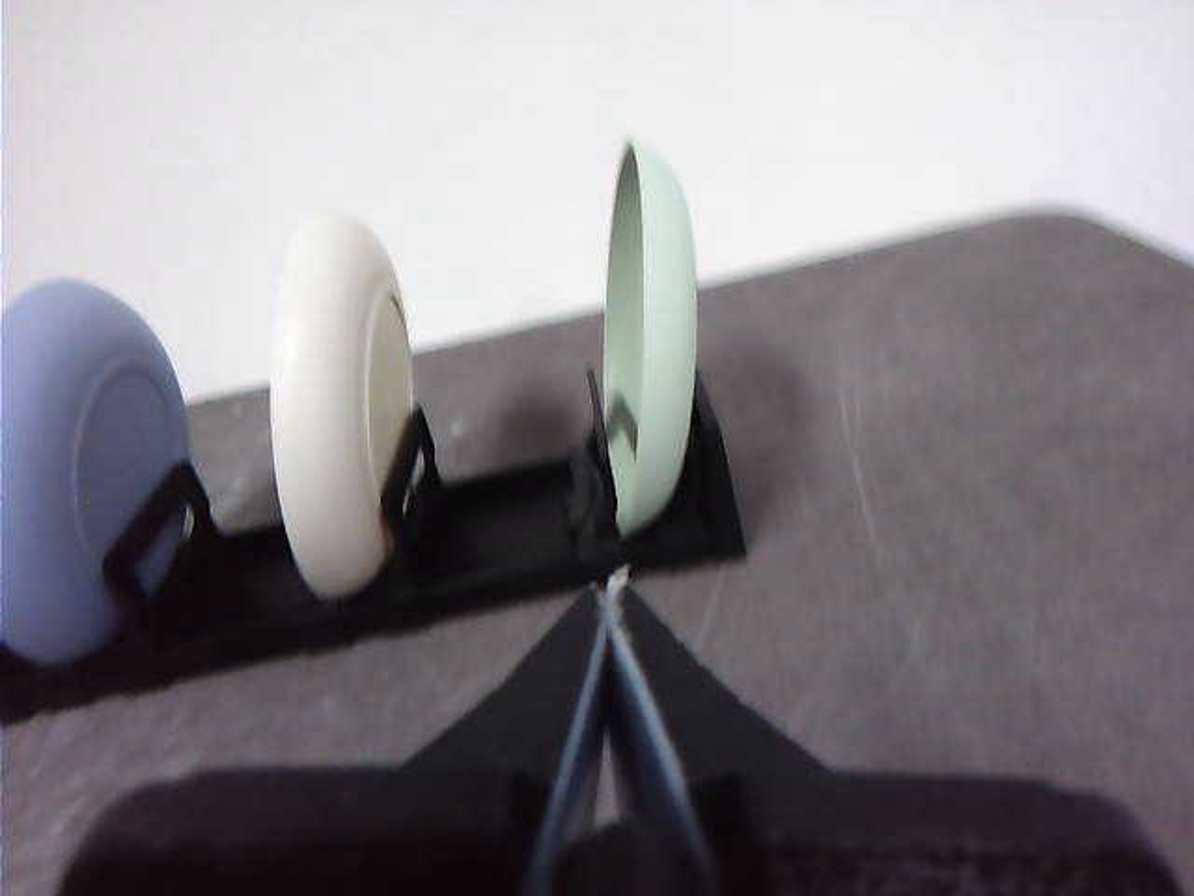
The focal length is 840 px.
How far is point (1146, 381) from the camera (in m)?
0.493
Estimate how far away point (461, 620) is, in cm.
43.0
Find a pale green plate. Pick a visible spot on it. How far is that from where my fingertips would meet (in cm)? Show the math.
Where the fingertips would meet: at (611, 607), depth ≈ 13.4 cm
Pale green plate: at (648, 335), depth ≈ 33.7 cm
Ahead = object depth − fingertip depth = 33.7 − 13.4 = 20.3 cm
Right of the fingertips ≈ 1.5 cm
Down from the fingertips ≈ -7.0 cm
Distance = √(ahead² + right² + down²) = √(20.3² + 1.5² + (-7.0)²) = 21.5 cm
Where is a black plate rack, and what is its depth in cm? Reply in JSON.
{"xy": [467, 542], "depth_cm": 48.9}
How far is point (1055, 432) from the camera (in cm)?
46.7
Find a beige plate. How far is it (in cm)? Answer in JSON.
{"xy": [338, 428], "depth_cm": 35.3}
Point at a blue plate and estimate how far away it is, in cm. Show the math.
Position in the image: (75, 467)
Edges: (95, 288), (95, 650)
Span in the image = 650 − 288 = 362 px
Actual span ≈ 18.1 cm
Distance from the camera = focal length × actual span ÷ span in the image = 840 × 18.1 ÷ 362 = 42.0 cm
